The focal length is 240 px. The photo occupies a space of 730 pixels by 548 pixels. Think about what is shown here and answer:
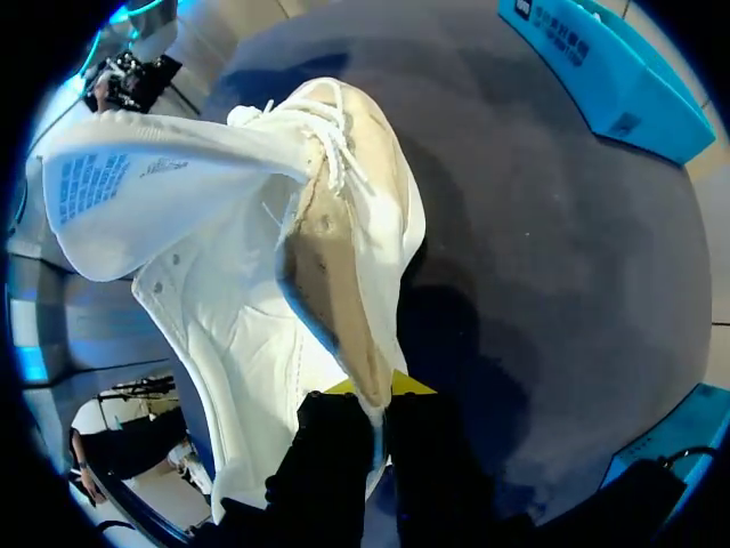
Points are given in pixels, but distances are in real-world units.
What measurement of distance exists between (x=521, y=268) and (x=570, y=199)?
9.7 centimetres

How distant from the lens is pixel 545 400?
0.539ft

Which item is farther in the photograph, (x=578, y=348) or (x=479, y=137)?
(x=479, y=137)

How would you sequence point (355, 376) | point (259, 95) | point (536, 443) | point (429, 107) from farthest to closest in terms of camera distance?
point (259, 95), point (429, 107), point (536, 443), point (355, 376)

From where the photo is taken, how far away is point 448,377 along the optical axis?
0.611 feet

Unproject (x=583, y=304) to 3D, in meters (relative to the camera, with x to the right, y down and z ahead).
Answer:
(0.188, 0.022, 0.164)

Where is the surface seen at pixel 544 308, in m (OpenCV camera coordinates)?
(0.142, 0.024, 0.173)

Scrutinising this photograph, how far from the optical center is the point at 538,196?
0.588ft

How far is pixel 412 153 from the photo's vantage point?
0.206 metres

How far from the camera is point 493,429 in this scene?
17.3cm

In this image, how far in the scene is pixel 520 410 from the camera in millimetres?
169

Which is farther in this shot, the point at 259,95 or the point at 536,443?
the point at 259,95

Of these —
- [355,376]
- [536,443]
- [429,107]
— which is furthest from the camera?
[429,107]

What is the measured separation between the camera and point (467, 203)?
7.60 inches

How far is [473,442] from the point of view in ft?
0.574

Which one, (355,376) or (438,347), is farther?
(438,347)

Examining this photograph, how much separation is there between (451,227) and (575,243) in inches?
4.95

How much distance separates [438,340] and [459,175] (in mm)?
148

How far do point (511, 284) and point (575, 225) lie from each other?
9.5cm

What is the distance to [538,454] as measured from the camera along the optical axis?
15.7 centimetres

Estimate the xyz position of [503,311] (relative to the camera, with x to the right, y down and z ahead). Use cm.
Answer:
(10.2, 2.5, 18.1)

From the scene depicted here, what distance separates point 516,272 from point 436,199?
9.4 cm

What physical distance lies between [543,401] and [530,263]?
0.129 m
